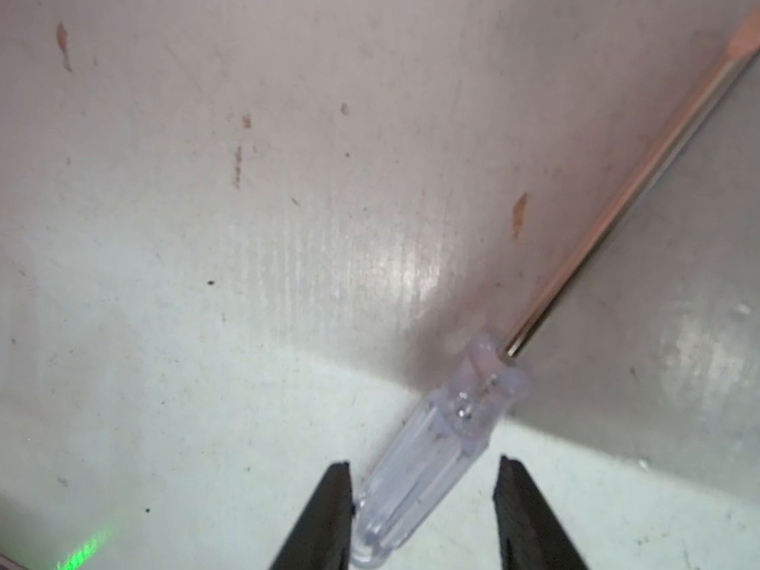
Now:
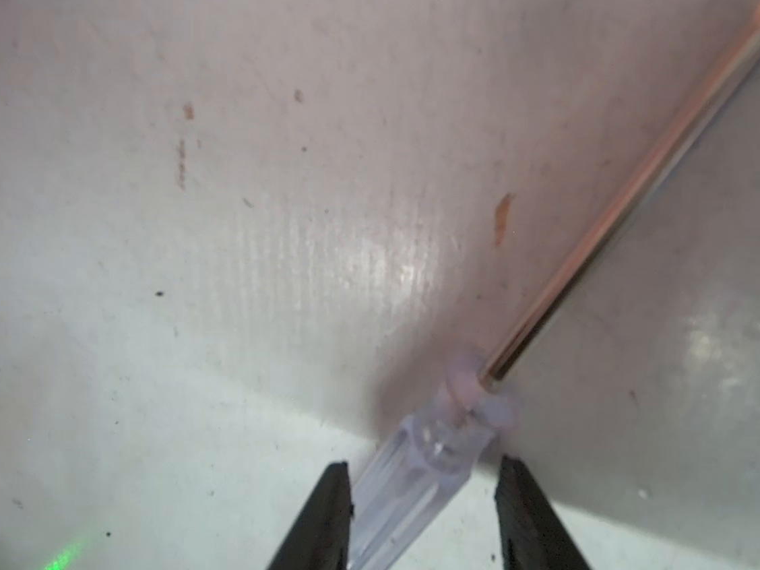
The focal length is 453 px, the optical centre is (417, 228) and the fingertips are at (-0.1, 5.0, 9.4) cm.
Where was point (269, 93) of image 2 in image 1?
[319, 107]
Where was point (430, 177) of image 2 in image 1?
[457, 179]
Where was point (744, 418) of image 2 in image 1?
[731, 393]
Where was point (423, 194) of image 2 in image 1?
[450, 194]
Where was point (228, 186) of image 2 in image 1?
[278, 187]
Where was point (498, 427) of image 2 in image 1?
[516, 396]
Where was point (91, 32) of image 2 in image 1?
[164, 53]
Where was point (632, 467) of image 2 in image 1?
[634, 436]
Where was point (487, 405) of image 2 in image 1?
[506, 376]
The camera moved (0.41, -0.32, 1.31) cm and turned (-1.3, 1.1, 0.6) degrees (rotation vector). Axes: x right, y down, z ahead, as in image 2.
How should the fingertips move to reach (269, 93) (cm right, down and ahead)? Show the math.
Same point in image 1: (319, 107)
Lens distortion: small
Corrected for the turn = (319, 107) rotated by (1.3, -1.1, -0.6) degrees = (308, 96)
Disparity in x = 308 − 269 = 39 px
Pixels from centre = 308 − 417 = -109 px
Depth = (focal length × move right − pixels from centre × move ahead) / disparity = (453 × 0.41 − (-109) × 1.31) / 39 = (185.73 − (-142.79)) / 39 = 328.52 / 39 = 8.4 cm
Right of the camera ≈ -2.7 cm
Down from the camera ≈ -2.3 cm
From the fingertips = (right, down, depth) − fingertips = (-2.7, -2.3, 8.4) − (-0.1, 5.0, 9.4) = (-2.6, -7.3, -1.0) cm
If I closed now, would that point be between the fingertips? no
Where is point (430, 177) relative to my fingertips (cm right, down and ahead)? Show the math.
Same point in image 1: (457, 179)
Lens distortion: small
Corrected for the turn = (457, 179) rotated by (1.3, -1.1, -0.6) degrees = (448, 168)
Disparity in x = 448 − 430 = 18 px
Pixels from centre = 448 − 417 = 31 px
Depth = (focal length × move right − pixels from centre × move ahead) / disparity = (453 × 0.41 − 31 × 1.31) / 18 = (185.73 − 40.61) / 18 = 145.12 / 18 = 8.1 cm
Right of the camera = (x − centre x) × depth / focal length = (430 − 417) × 8.1 / 453 = 0.2 cm
Down from the camera = (y − centre y) × depth / focal length = (177 − 228) × 8.1 / 453 = -0.9 cm
From the fingertips = (right, down, depth) − fingertips = (0.2, -0.9, 8.1) − (-0.1, 5.0, 9.4) = (0.3, -5.9, -1.3) cm
If I closed now, would that point be between the fingertips? no
